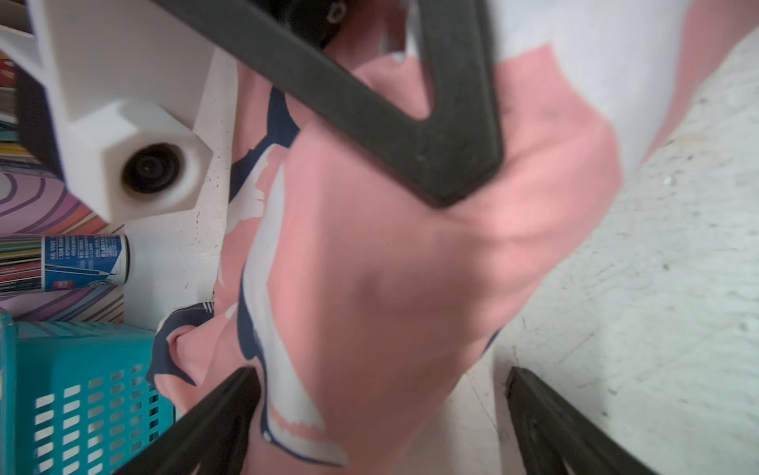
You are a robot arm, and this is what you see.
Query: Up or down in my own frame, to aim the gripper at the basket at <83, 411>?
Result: Move the gripper down.
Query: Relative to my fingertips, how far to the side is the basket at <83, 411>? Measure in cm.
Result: 23.6 cm to the left, approximately.
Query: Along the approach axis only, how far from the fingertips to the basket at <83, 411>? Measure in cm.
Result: Close to 6.6 cm.
